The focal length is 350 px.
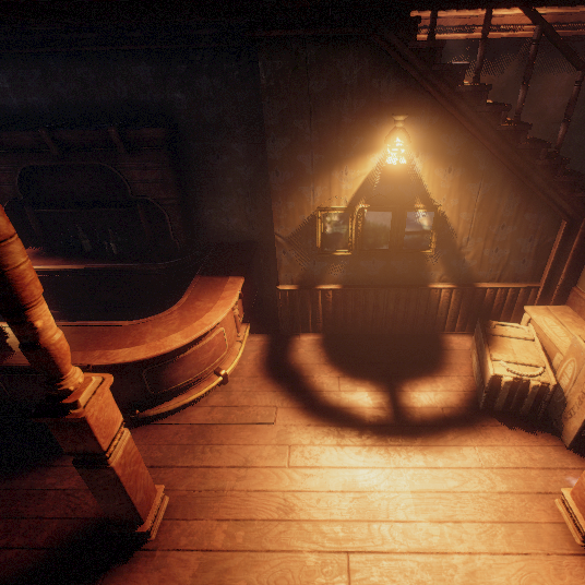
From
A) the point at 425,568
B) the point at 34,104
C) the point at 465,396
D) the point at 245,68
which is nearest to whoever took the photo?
the point at 425,568

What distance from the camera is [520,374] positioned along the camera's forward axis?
3.67m

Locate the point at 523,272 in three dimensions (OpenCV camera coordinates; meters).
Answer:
(3.16, -0.28, 4.56)

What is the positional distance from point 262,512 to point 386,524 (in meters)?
1.13

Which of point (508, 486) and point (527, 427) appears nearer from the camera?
point (508, 486)

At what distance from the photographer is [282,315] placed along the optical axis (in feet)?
17.1

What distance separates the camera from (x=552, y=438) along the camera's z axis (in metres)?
3.64

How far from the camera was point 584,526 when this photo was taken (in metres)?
2.77

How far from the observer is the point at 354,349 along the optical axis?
198 inches

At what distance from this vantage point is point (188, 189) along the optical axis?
18.6ft

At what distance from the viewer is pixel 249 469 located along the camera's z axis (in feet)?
12.0

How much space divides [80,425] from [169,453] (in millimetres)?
1711

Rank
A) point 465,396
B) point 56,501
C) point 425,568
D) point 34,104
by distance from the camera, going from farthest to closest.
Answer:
point 34,104 > point 465,396 > point 56,501 > point 425,568

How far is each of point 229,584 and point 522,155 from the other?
16.4 feet

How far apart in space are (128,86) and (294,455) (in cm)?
525

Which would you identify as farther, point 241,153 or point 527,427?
point 241,153

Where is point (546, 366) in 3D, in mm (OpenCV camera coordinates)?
(2854, 827, 3750)

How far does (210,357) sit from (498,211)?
400 cm

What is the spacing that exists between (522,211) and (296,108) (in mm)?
2991

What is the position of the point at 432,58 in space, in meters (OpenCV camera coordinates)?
(1.40, -2.32, 3.33)

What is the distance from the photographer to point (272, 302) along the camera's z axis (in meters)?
6.19

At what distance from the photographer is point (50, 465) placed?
3888 mm

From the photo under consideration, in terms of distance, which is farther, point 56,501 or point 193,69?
point 193,69
